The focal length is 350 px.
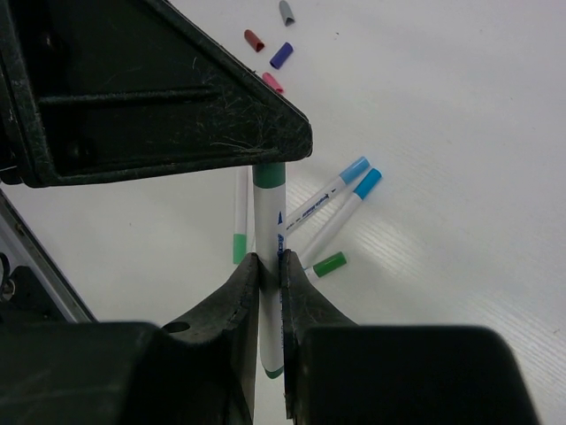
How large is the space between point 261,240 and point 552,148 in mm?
287

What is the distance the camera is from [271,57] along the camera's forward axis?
1.351ft

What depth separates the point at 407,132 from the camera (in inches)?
13.19

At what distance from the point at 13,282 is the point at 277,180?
0.486 meters

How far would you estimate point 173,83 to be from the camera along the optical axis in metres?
0.104

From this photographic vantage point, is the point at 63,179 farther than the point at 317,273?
No

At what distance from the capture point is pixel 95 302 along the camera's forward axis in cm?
40.9

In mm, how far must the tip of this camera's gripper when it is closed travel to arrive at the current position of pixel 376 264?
189

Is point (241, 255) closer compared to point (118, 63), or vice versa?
point (118, 63)

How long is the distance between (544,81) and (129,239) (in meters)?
0.453

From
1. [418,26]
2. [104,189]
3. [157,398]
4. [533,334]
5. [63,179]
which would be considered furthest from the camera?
[104,189]

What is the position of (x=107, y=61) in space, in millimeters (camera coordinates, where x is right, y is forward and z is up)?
(-51, 100, 44)

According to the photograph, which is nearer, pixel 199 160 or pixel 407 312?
pixel 199 160

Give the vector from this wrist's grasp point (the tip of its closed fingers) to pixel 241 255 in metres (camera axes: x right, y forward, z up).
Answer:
(-0.038, 0.207, -0.022)

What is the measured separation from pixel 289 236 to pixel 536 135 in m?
0.235

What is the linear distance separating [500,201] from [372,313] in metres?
0.144

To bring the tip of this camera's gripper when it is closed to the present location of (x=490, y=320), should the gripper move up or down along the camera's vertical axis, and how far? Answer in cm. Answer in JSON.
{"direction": "down", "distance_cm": 6.5}

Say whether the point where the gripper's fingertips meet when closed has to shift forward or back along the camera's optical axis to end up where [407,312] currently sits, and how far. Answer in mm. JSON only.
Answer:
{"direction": "forward", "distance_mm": 147}

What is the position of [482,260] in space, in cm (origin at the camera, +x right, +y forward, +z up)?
(16.4, 28.7, -3.8)

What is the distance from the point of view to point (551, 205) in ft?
0.920

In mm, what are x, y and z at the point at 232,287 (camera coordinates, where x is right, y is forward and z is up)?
(-15, 102, -21)

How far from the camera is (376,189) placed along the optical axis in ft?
1.087

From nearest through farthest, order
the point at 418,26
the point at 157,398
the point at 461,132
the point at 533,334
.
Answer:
the point at 157,398, the point at 533,334, the point at 461,132, the point at 418,26

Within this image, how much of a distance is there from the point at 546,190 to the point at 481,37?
0.161 meters

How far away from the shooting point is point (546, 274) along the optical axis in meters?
0.270

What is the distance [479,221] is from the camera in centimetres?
29.5

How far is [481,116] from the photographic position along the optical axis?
316 millimetres
